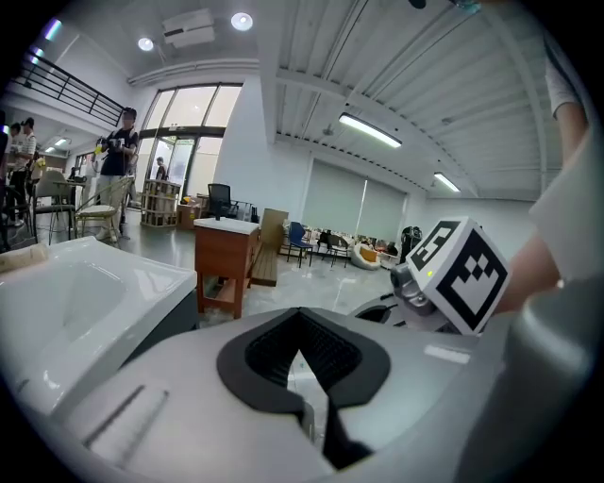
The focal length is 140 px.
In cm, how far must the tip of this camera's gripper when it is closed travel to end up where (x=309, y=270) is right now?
260.9

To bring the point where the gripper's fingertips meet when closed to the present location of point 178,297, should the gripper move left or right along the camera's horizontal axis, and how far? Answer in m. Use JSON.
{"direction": "left", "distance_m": 0.197}

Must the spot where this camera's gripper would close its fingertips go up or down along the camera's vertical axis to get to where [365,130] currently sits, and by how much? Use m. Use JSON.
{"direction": "up", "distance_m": 1.770}

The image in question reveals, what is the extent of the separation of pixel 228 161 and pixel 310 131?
2079 millimetres

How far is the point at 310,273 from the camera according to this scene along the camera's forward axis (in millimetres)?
2514

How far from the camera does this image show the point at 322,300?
1.673m

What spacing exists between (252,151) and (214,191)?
1556 mm

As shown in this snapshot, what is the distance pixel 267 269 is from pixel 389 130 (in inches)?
129.16

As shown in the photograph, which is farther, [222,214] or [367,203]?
[367,203]

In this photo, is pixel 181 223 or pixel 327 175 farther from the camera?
pixel 327 175

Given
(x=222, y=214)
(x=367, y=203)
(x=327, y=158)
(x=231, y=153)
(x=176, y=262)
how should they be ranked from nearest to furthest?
(x=176, y=262), (x=222, y=214), (x=231, y=153), (x=327, y=158), (x=367, y=203)

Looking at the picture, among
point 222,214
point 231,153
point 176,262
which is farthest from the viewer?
point 231,153

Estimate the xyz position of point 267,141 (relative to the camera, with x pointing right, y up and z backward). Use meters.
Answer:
(-0.720, 2.376, -3.097)

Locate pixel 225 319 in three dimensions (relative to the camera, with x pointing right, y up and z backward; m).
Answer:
(-0.593, -0.675, -1.015)

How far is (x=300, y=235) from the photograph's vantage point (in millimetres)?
2966

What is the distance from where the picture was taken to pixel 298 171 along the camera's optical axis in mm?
3432

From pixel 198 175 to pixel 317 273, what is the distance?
12.914ft

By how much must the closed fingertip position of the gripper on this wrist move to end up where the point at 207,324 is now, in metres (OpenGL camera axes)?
(-0.703, -0.616, -0.792)

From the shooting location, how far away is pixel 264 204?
343.5 cm

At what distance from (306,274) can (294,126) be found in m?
3.099

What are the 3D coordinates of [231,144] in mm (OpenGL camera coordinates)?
(-1617, 2325, -3000)

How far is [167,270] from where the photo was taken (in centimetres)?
21.1

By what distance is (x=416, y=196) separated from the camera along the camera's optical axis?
4.083 meters

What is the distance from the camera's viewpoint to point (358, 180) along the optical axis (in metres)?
3.840

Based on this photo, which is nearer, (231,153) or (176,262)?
(176,262)

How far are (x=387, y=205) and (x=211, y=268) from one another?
16.333 feet

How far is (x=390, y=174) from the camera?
12.326 ft
